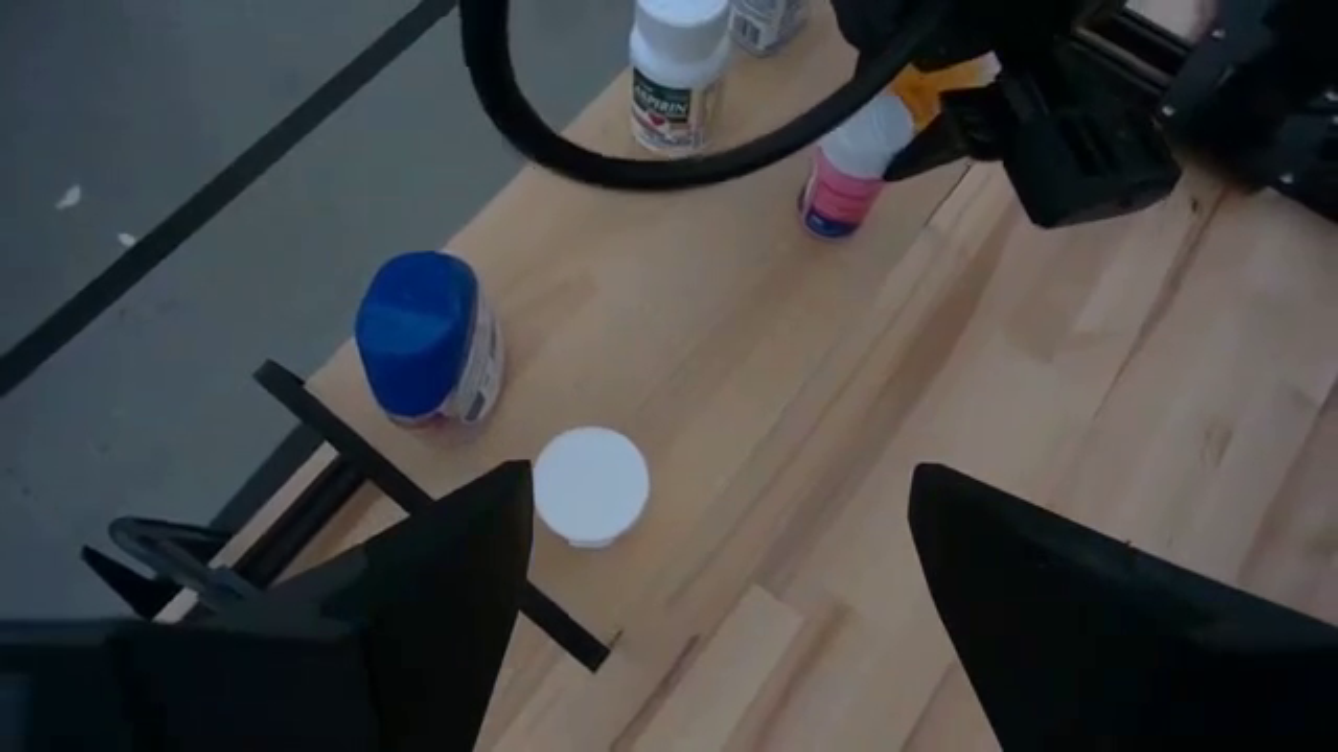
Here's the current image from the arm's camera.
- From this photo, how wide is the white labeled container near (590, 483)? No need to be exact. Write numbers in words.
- Forty-four millimetres.
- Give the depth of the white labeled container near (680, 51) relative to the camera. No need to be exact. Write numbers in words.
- Three hundred fourteen millimetres.
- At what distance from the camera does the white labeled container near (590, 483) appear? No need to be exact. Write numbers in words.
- Two hundred sixty millimetres.
